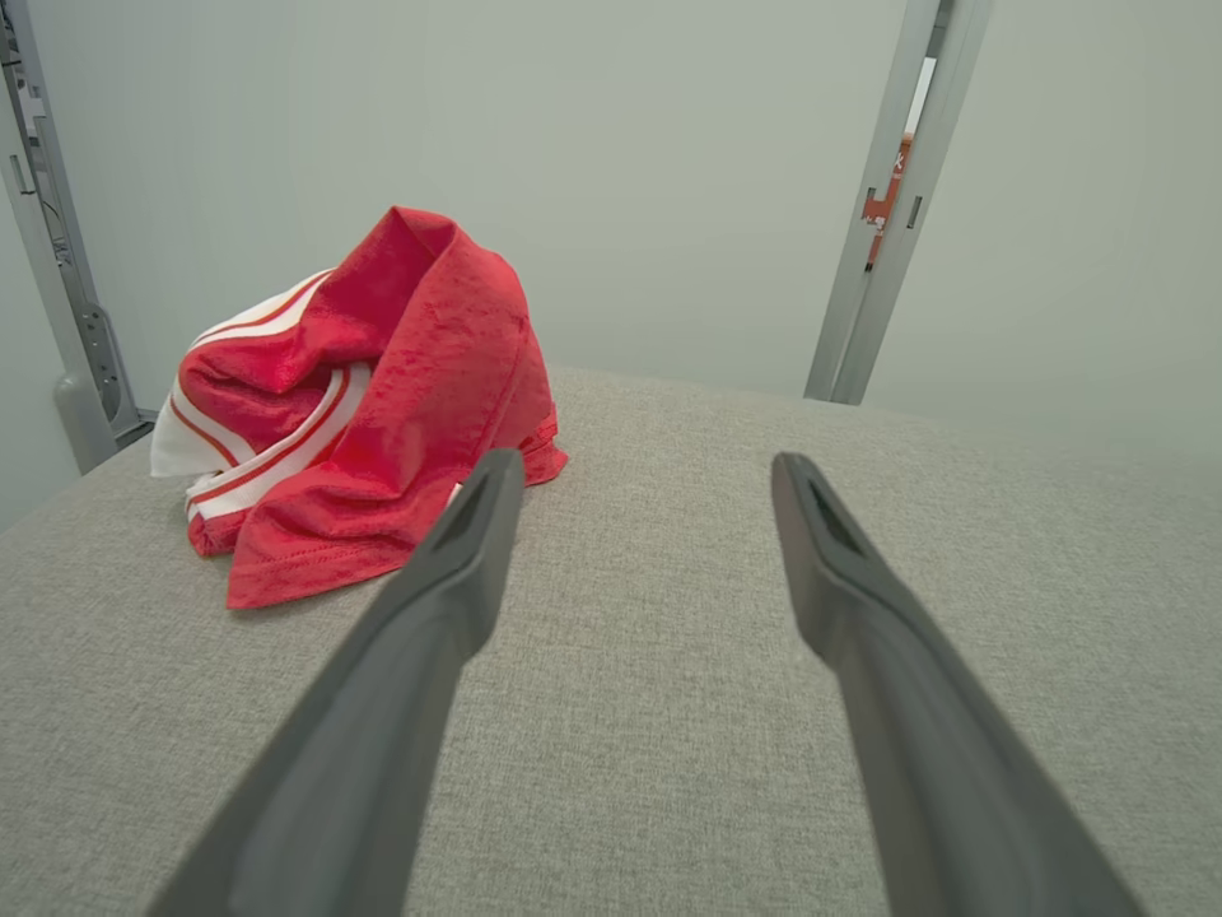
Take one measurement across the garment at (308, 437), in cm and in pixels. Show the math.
Actual size ≈ 16.8 cm
Edge pixels: (187, 508), (527, 311)
Apparent size = sqrt((527 - 187)^2 + (508 - 311)^2) = 393 px
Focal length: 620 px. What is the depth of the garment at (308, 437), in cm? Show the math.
Depth = focal length * actual size / apparent size = 620 * 16.8 / 393 = 26.5 cm
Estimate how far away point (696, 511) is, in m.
0.33
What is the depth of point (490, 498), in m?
0.09
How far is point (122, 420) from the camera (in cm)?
90.6
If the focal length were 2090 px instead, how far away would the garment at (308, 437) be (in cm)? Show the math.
Depth = focal length * actual size / apparent size = 2090 * 16.8 / 393 = 89.3 cm
